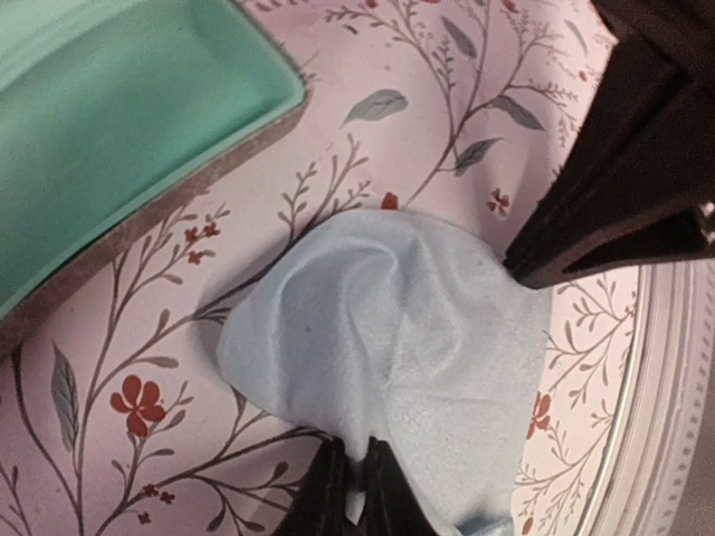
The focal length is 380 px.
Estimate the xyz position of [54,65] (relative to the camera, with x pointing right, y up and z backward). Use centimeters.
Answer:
(-9.2, 6.1, -8.1)

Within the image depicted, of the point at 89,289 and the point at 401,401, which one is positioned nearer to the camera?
the point at 89,289

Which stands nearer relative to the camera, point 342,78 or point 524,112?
point 342,78

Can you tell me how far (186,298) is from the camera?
0.303 feet

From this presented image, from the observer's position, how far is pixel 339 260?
10.4cm

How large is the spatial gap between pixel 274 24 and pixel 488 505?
0.185m

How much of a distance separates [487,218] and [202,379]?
0.343 ft

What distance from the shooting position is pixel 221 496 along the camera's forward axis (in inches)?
3.40

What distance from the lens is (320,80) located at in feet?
0.375

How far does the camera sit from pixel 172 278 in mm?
92

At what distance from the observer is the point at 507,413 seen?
119mm

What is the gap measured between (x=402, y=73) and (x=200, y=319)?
107 mm

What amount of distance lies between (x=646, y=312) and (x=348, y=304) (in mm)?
163

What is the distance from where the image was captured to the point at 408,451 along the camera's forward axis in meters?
0.104

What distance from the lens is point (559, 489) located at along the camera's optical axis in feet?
0.406

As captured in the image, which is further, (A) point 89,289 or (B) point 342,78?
(B) point 342,78

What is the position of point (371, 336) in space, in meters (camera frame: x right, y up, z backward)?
(0.005, -0.021, -0.105)

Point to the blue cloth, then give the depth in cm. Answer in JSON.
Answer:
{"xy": [402, 335], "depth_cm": 10.8}
